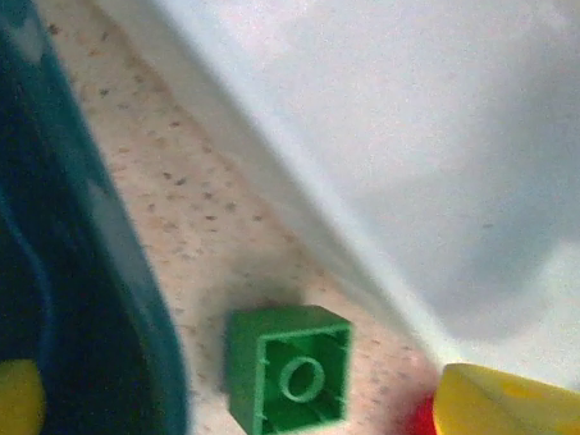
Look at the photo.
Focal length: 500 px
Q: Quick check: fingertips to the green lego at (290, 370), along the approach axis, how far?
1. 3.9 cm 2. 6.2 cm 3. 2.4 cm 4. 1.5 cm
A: 1
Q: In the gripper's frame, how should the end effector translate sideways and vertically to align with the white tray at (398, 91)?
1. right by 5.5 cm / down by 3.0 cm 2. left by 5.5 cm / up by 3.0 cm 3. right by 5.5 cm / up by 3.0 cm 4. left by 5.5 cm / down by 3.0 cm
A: 3
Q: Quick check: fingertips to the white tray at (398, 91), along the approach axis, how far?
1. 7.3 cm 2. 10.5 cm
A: 2
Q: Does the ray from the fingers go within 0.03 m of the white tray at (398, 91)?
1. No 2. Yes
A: 1
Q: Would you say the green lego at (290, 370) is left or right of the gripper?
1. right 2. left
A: 1
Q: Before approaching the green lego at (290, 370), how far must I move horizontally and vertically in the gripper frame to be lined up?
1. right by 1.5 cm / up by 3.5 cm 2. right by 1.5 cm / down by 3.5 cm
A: 2
